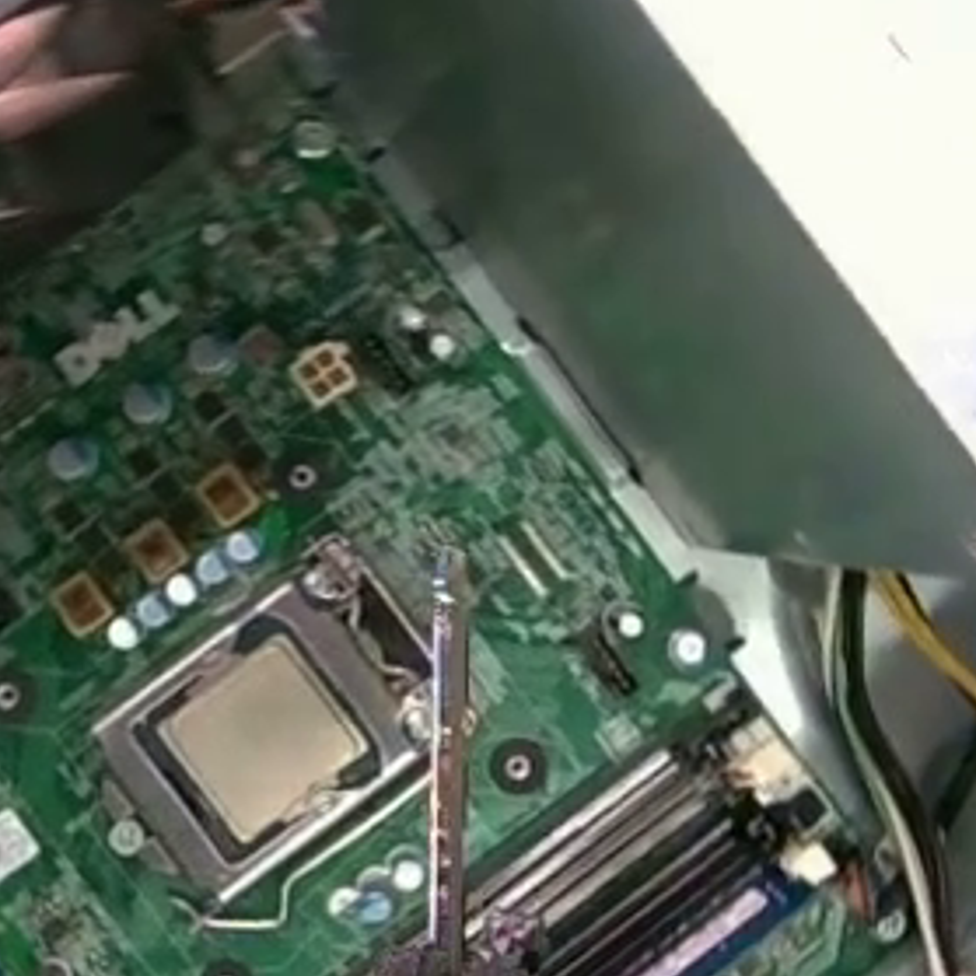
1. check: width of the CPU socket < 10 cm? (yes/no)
yes
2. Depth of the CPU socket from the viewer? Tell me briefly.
28.1 cm, roughly.
